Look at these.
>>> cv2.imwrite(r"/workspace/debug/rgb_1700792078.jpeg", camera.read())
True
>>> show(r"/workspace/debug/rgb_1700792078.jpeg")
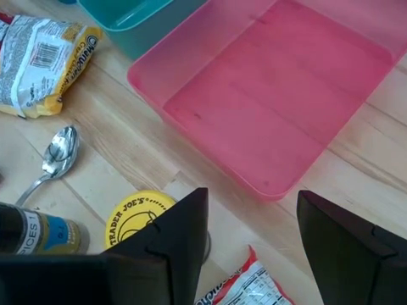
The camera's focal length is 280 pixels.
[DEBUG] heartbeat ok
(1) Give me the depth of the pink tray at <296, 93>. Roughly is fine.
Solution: 0.30 metres
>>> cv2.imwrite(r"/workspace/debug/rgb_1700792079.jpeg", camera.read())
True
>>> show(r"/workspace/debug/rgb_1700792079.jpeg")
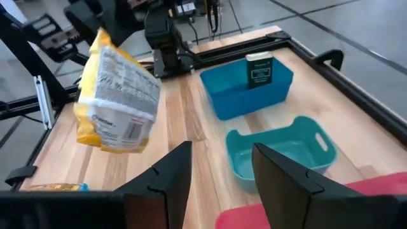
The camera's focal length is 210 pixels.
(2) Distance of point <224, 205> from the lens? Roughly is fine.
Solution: 0.33 metres
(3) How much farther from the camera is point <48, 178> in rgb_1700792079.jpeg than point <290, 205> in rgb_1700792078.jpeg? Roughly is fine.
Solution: 0.17 metres
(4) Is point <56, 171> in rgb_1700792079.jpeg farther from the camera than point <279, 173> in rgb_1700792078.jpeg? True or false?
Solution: true
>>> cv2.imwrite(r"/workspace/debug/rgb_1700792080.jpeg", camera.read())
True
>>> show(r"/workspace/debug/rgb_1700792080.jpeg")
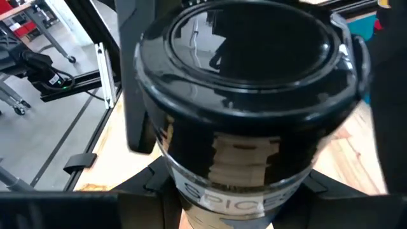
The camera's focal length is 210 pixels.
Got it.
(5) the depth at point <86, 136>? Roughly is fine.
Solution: 1.91 metres
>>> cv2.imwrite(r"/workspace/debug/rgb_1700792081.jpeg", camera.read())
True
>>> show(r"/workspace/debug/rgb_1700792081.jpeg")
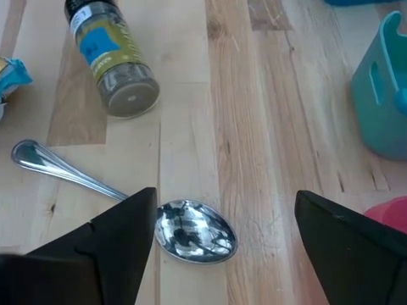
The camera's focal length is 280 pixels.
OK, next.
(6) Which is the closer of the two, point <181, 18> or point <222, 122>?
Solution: point <222, 122>
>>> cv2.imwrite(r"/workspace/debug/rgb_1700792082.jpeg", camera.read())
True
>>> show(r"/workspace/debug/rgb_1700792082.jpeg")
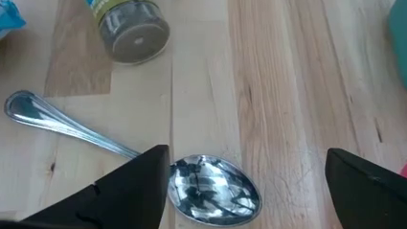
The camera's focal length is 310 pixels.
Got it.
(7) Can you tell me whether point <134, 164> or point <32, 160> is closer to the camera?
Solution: point <134, 164>
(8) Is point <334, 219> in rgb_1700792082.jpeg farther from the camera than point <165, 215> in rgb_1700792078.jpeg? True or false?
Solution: true
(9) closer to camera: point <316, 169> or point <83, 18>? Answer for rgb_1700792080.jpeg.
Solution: point <316, 169>
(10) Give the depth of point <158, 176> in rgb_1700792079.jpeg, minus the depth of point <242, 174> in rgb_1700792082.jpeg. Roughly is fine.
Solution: -0.12 metres
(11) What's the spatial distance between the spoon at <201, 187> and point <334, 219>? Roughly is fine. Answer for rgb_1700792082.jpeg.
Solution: 0.08 metres
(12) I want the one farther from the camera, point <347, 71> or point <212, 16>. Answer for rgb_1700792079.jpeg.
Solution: point <347, 71>
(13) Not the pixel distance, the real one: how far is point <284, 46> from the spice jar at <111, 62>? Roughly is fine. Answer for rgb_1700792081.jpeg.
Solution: 0.16 metres
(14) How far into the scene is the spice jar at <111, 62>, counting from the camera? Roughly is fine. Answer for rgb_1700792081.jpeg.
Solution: 0.19 metres
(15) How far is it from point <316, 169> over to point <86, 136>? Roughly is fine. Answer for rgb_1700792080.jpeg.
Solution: 2.08 metres
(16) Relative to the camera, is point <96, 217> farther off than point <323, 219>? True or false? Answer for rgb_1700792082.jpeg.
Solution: false
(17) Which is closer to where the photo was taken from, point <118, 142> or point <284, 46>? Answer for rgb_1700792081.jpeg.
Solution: point <118, 142>
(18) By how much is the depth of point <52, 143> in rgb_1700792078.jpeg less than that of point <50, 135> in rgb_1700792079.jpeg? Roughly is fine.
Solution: 0.23 metres
